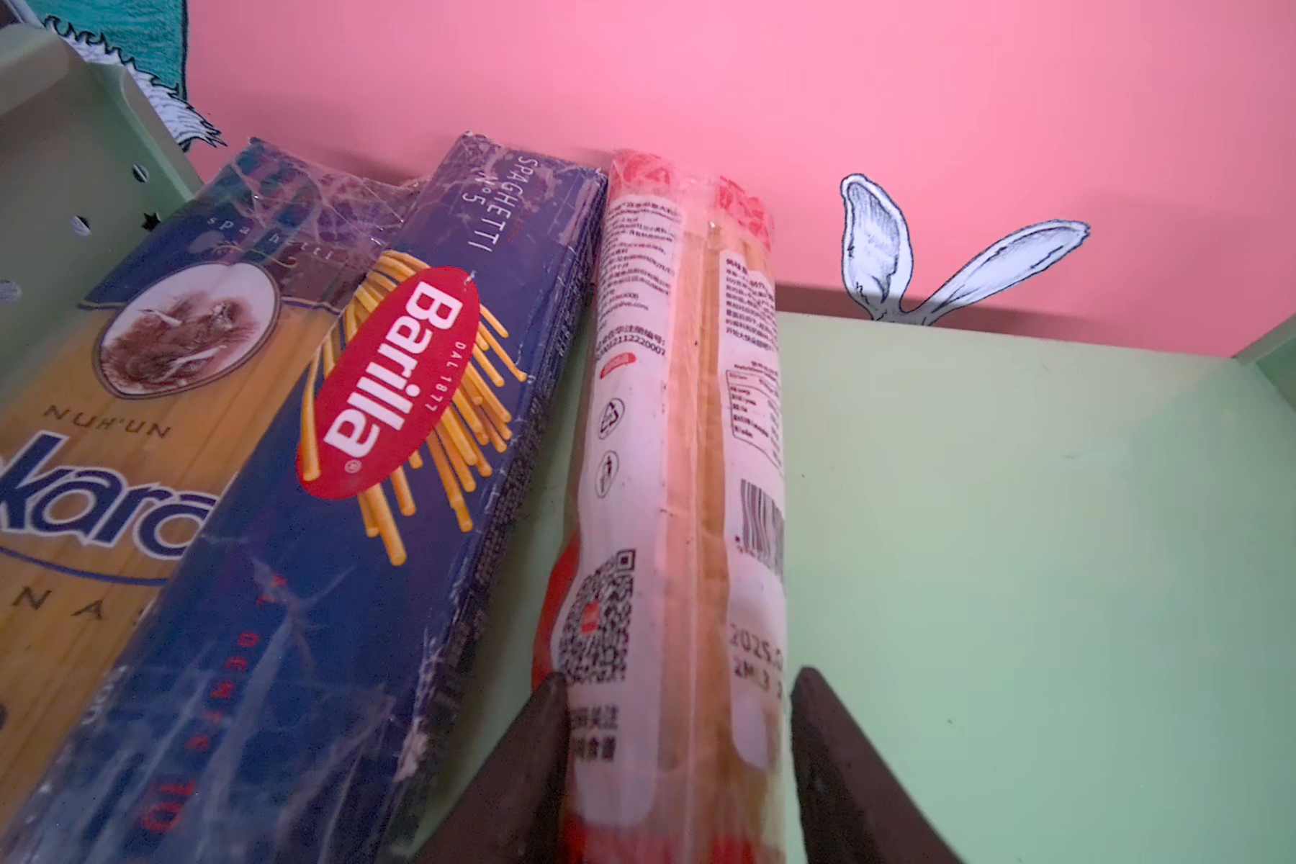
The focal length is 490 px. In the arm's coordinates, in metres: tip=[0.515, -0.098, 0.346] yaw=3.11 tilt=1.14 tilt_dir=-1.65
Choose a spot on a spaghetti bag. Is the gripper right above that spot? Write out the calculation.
Spaghetti bag: pixel (664, 610)
Spot straight below the gripper: (673, 698)
Gap right in the picture: about -0.003 m
Gap up in the picture: about 0.011 m
Picture right, in the arm's axes = (cos(yaw), sin(yaw)) = (cos(3.11), sin(3.11)) = (-1.000, 0.032)
Picture up, in the arm's axes = (-sin(yaw), cos(yaw)) = (-0.032, -1.000)
Move = gap right * picture right + gap up * picture up = -0.003 * (-1.000, 0.032) + 0.011 * (-0.032, -1.000) = (0.003, -0.011) m
New position = tip + move = (0.515, -0.098) + (0.003, -0.011) = (0.518, -0.109) m
Length of the move = sqrt(0.003^2 + (-0.011)^2) = 0.011 m
Lined up (within 0.02 m)? 0.011 < 0.02, so yes
